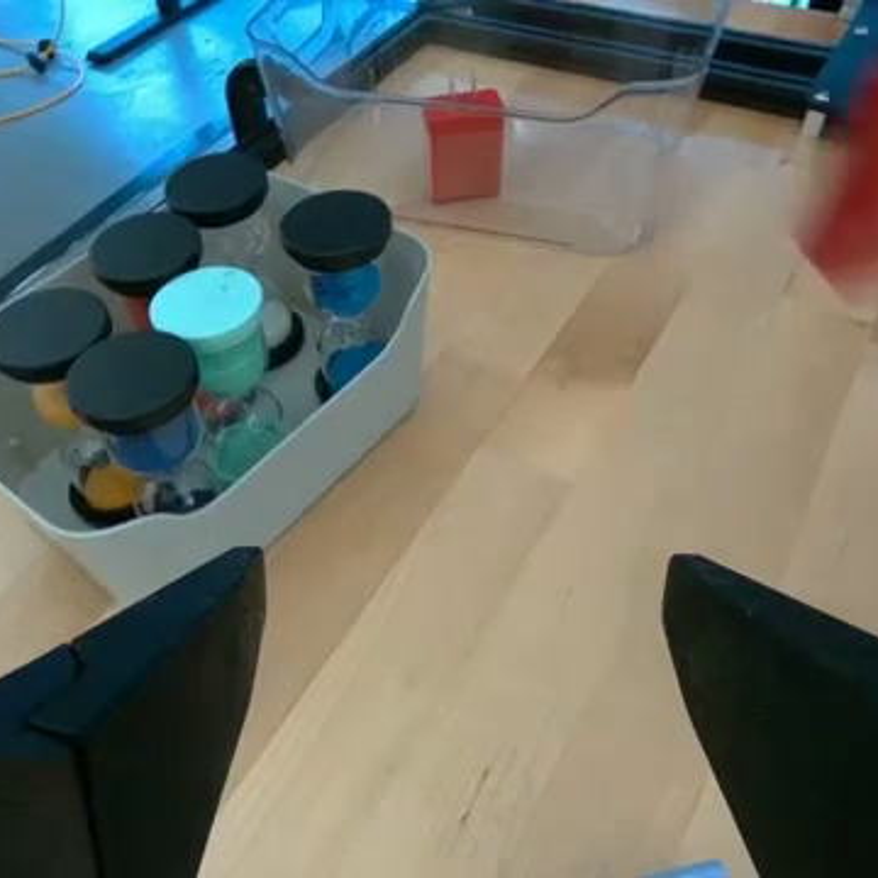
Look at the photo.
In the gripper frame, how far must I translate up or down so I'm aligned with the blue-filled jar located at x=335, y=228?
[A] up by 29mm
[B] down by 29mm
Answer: A
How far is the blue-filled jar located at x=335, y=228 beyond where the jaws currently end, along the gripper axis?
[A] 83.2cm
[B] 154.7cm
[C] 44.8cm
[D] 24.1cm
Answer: D
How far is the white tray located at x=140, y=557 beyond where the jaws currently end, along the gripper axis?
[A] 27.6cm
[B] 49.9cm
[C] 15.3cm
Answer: C
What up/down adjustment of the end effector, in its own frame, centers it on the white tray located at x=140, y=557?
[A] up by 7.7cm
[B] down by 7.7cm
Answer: B
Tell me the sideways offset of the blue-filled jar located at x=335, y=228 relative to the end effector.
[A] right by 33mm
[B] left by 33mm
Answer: B
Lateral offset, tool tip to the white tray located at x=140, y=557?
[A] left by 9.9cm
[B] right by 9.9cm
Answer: A
